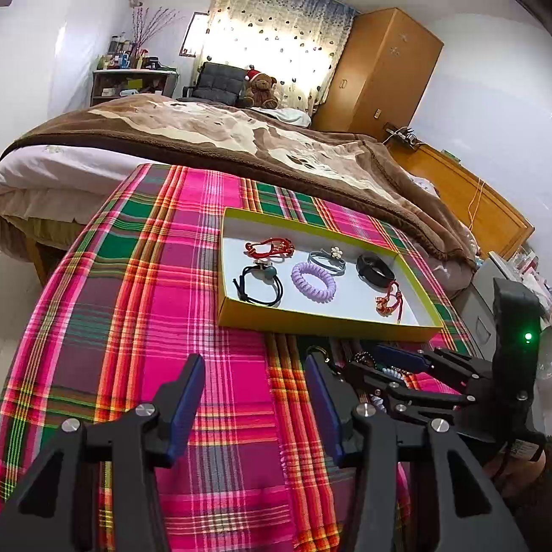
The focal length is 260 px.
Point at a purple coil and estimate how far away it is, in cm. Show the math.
Location: (322, 296)
Endpoints: (292, 271), (335, 292)
Span in pixels = √((335 - 292)² + (292 - 271)²) = 48 px
True span ≈ 5.3 cm
Distance = focal length × true span / span in pixels = 260 × 5.3 / 48 = 28.7 cm
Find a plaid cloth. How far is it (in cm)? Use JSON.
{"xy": [119, 317], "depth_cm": 18.8}
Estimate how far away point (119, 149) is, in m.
0.48
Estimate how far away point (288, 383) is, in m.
0.20
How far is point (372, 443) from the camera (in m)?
0.06
